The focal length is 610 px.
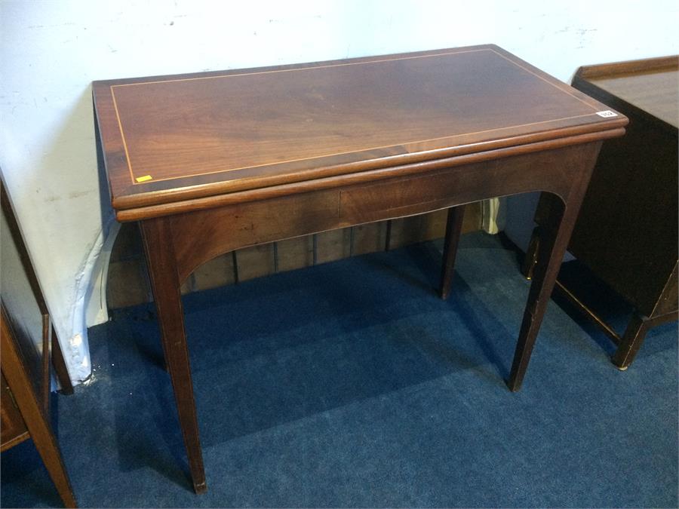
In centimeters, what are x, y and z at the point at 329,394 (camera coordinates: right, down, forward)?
(-3, 37, 158)

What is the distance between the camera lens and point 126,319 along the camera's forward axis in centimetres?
176

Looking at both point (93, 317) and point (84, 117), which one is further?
point (93, 317)

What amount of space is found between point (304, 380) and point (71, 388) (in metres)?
0.60

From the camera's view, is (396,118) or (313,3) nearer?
(396,118)

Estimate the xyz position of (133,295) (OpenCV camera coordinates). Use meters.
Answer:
(-0.60, 0.12, 1.75)

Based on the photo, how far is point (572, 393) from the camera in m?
1.62

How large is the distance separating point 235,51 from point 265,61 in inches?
3.1

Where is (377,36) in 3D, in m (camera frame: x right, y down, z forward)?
(0.09, -0.54, 1.51)

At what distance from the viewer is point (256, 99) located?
124cm

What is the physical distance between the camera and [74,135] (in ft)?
4.41

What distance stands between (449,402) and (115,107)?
1.06 m

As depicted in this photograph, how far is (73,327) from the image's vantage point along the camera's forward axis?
1.56 m

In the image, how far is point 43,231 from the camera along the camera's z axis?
4.70ft

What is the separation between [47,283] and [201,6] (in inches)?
29.9

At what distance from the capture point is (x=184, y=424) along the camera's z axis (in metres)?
1.23

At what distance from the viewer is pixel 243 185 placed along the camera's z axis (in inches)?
37.5

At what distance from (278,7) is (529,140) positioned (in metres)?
0.66

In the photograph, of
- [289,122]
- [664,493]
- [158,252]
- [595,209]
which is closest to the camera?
[158,252]

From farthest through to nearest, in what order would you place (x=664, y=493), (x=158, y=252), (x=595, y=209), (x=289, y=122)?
(x=595, y=209), (x=664, y=493), (x=289, y=122), (x=158, y=252)

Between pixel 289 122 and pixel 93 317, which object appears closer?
pixel 289 122

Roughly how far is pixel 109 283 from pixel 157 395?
1.19 feet

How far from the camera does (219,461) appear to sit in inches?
55.7
